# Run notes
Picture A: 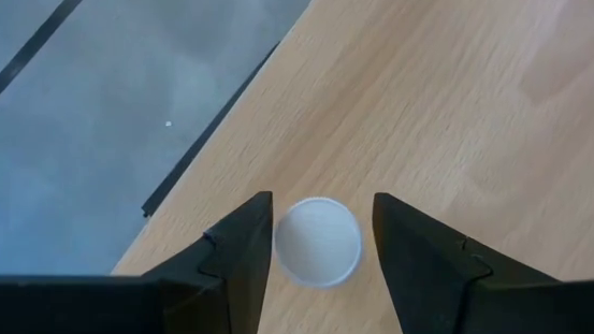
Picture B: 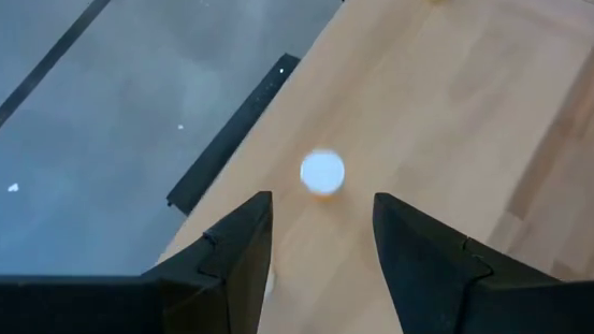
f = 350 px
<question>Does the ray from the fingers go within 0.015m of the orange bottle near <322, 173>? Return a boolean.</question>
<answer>False</answer>
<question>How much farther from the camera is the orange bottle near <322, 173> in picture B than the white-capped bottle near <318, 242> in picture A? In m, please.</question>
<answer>0.111m</answer>
